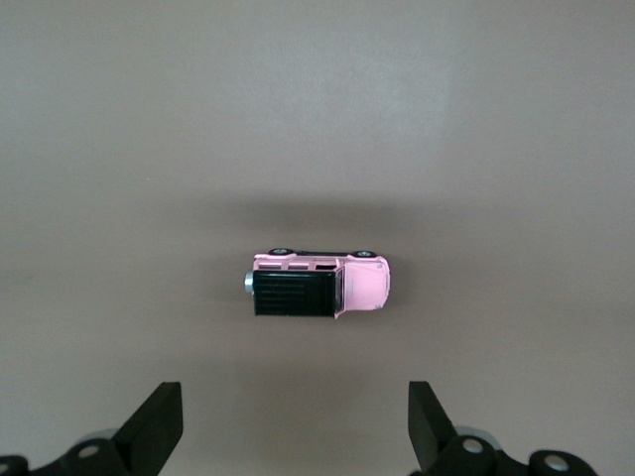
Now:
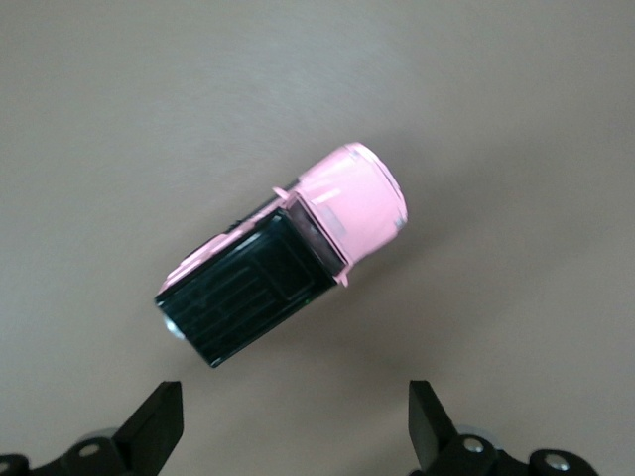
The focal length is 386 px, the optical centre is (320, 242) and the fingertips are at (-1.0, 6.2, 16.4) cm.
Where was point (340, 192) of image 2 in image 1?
[362, 278]
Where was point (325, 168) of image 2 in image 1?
[363, 262]
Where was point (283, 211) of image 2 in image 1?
[333, 273]
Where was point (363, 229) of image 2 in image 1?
[360, 300]
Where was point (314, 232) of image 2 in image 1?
[339, 287]
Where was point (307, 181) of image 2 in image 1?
[351, 262]
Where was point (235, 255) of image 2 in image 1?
[301, 277]
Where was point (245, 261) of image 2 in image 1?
[303, 282]
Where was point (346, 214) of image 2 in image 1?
[358, 289]
